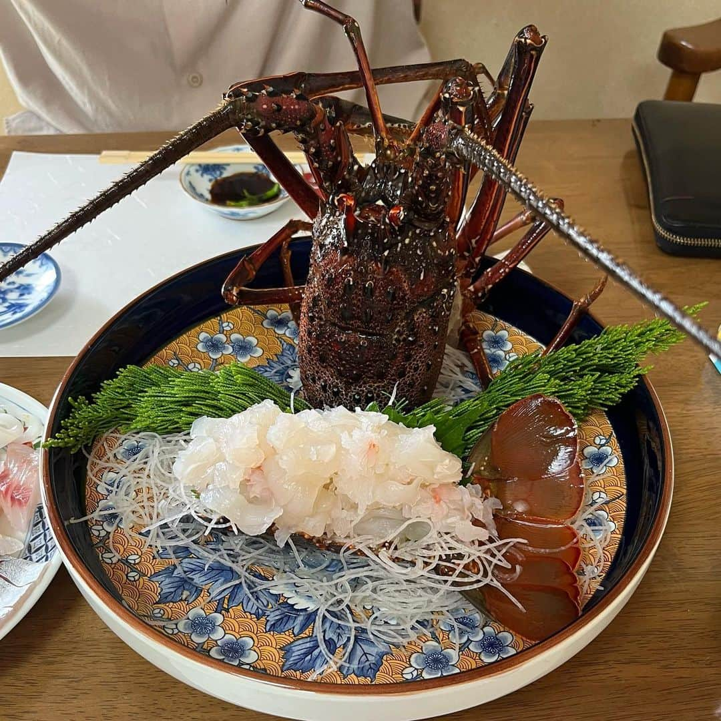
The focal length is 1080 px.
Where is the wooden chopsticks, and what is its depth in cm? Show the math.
Position in the image: (191, 157)
Endpoints: (98, 157), (306, 159)
Apparent size = √((306 − 98)² + (159 − 157)²) = 208 px
Real size ≈ 16.5 cm
Distance = focal length × real size ÷ apparent size = 1080 × 16.5 ÷ 208 = 85.7 cm
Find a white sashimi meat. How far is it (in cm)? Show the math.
Position in the image: (329, 476)
Endpoints: (179, 455), (489, 501)
Apparent size = √((489 − 179)² + (501 − 455)²) = 313 px
Real size ≈ 16.0 cm
Distance = focal length × real size ÷ apparent size = 1080 × 16.0 ÷ 313 = 55.2 cm
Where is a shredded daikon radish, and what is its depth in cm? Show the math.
Position in the image: (295, 567)
Endpoints: (89, 473), (504, 592)
Apparent size = √((504 − 89)² + (592 − 473)²) = 432 px
Real size ≈ 22.3 cm
Distance = focal length × real size ÷ apparent size = 1080 × 22.3 ÷ 432 = 55.8 cm
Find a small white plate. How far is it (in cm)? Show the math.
Position in the image: (210, 172)
Endpoints: (180, 175), (288, 197)
Apparent size = √((288 − 180)² + (197 − 175)²) = 110 px
Real size ≈ 8.6 cm
Distance = focal length × real size ÷ apparent size = 1080 × 8.6 ÷ 110 = 84.4 cm
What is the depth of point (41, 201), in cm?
83.1
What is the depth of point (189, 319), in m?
0.68
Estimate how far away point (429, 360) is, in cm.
60.2
